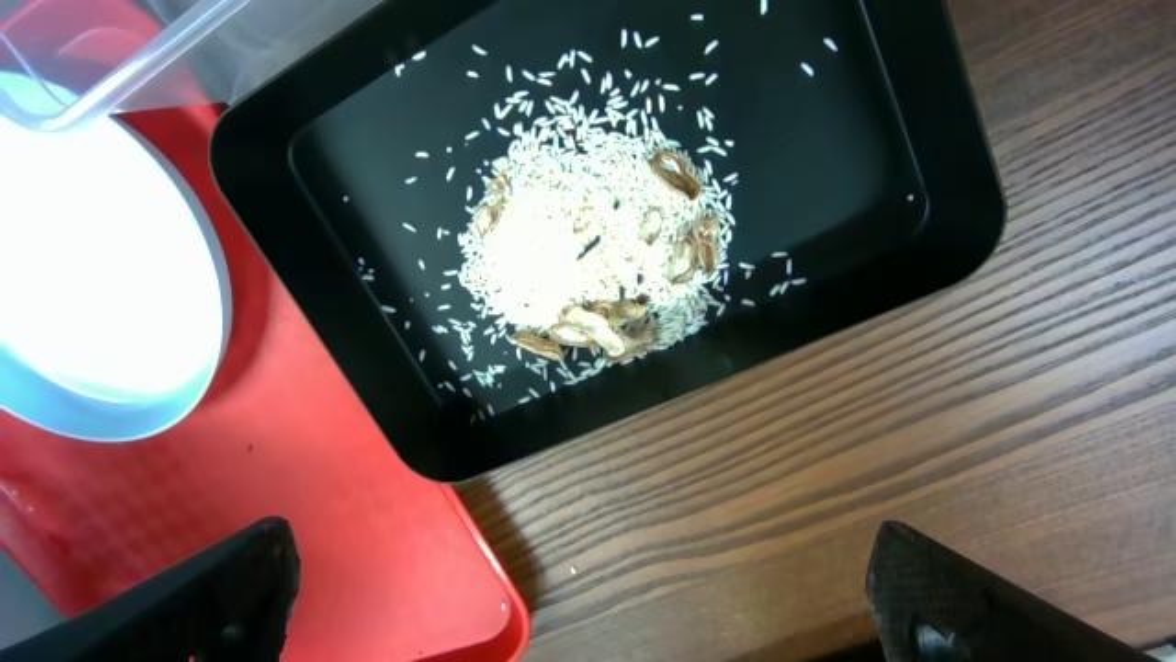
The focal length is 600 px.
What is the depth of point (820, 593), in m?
0.33
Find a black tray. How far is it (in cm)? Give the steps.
Position in the image: (868, 192)
Opposite edges: (292, 294), (952, 34)
Apparent span = √((952 − 292)² + (294 − 34)²) = 709 px
True span ≈ 27.0 cm
Depth = focal length × true span / apparent span = 600 × 27.0 / 709 = 22.8 cm
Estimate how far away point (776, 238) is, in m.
0.26
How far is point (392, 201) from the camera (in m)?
0.28
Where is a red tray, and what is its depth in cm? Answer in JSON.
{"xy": [113, 508], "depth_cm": 36.7}
